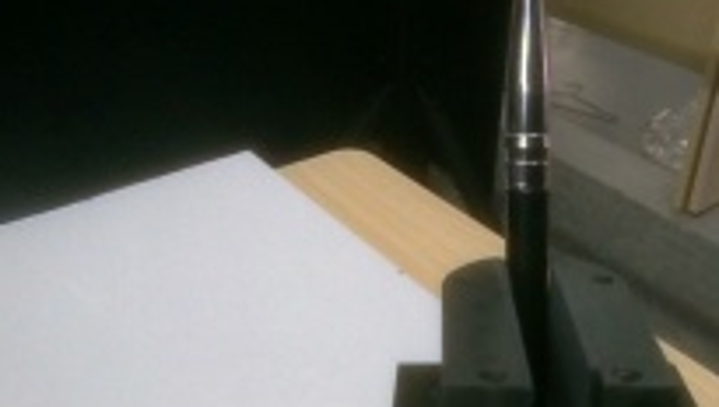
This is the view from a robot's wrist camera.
Query: What depth does the camera see point [555, 5] at (inches)? Answer in a sentence.
Result: The depth is 76.6 inches.
Query: Which object lies further away from the lens, point [117, 380] or point [355, 184]? Answer in a sentence.
Result: The farther one is point [355, 184].
Query: Of point [359, 240] and point [50, 78], is the latter farther from the camera? Yes or no?
Result: Yes
Query: Need the farther of point [615, 19] and point [320, 296] from the camera. Answer in a sentence.
Result: Point [615, 19], it's more distant.
Query: Determine the distance from point [50, 78] to point [615, 19]. Measure in inches. Answer in a sentence.
Result: I get 51.7 inches.
